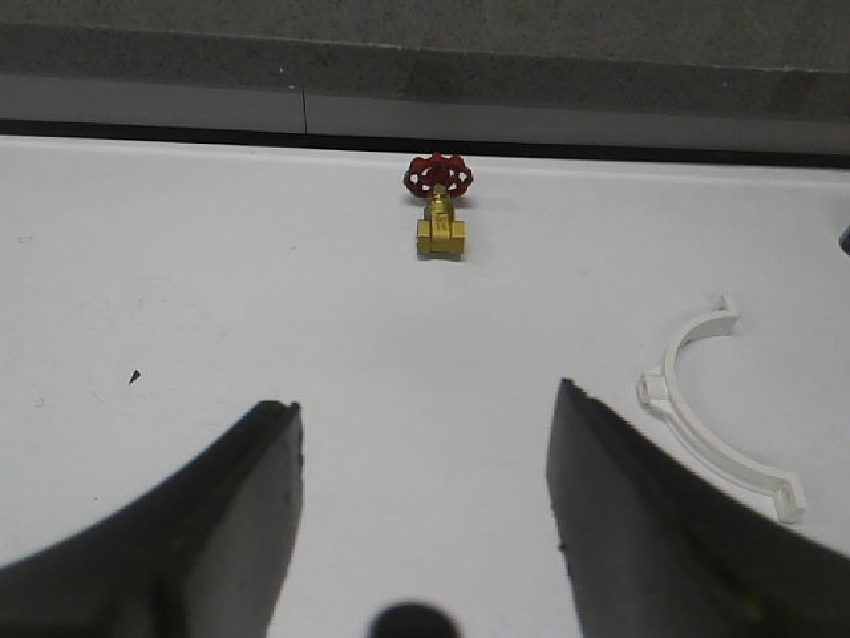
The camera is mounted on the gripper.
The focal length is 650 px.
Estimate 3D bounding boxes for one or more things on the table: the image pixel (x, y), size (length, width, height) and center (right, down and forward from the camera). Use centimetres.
- white curved plastic part: [659, 391]; [14.0, 7.4, 1.9]; [16.8, 5.1, 40.1] cm
- brass valve with red handle: [437, 178]; [9.1, 5.1, 4.1]; [1.7, -8.9, 48.2] cm

